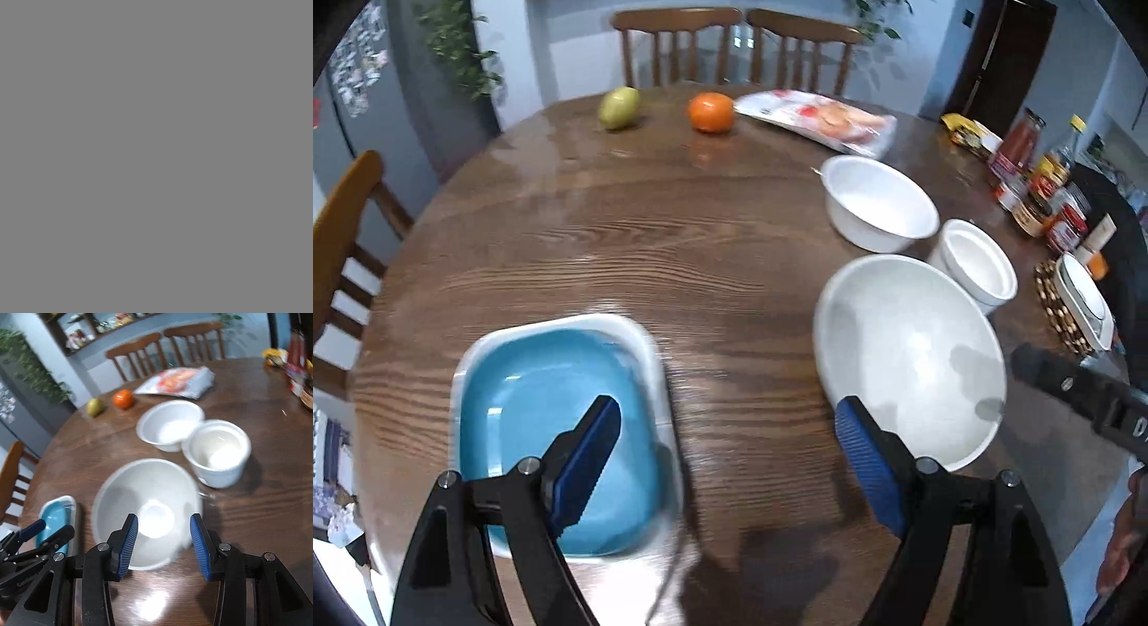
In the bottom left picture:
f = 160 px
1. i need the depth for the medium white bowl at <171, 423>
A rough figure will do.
About 31 cm.
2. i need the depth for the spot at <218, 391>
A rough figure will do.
About 34 cm.
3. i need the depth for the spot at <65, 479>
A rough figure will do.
About 36 cm.
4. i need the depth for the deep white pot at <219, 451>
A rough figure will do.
About 23 cm.
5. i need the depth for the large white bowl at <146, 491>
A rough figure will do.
About 23 cm.
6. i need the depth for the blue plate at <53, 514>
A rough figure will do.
About 29 cm.
